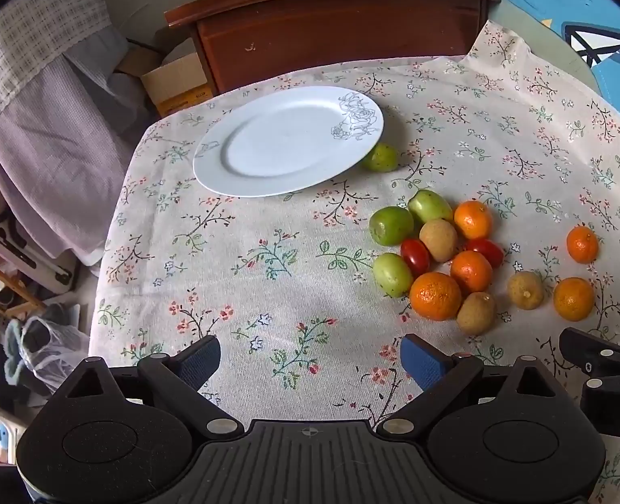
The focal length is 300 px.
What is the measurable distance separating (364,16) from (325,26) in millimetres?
60

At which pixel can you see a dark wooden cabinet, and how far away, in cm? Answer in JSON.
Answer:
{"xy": [331, 32], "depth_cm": 34.9}

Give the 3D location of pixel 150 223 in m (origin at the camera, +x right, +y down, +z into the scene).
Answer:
(-0.162, -0.030, 0.276)

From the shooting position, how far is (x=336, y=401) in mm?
167

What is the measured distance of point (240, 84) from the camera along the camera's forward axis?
0.395m

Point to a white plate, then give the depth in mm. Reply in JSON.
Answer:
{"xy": [246, 169], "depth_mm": 289}

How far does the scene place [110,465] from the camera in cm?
3.6

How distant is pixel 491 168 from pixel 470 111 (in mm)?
113

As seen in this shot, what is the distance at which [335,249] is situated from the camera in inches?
8.97

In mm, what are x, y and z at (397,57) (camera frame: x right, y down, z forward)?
(138, -314, 394)

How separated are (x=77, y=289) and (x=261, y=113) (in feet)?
2.460

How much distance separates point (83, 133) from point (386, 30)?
0.538 meters

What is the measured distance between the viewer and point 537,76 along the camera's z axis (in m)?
0.275

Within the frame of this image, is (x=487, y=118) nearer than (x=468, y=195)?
No

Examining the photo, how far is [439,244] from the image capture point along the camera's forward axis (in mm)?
198

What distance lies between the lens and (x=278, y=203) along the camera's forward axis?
10.53 inches

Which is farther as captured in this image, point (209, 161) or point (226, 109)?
point (226, 109)

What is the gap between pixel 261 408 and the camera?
169 mm

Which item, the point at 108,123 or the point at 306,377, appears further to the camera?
the point at 108,123
